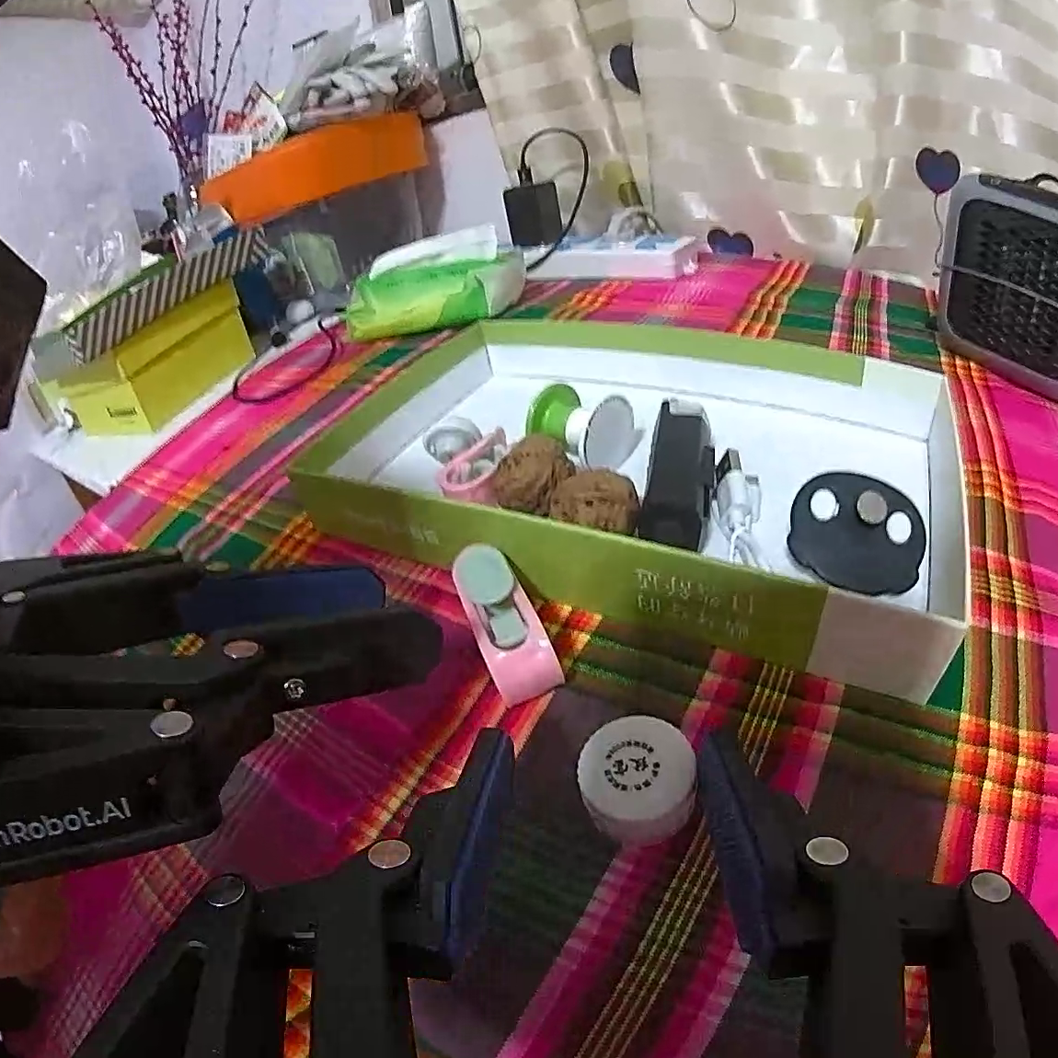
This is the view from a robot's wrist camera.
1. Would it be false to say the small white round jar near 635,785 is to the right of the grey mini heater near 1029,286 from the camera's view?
yes
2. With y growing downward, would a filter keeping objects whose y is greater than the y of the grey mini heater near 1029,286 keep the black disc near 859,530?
yes
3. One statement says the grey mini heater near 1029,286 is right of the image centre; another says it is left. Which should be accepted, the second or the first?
the first
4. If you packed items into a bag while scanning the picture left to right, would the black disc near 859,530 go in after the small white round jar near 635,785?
yes
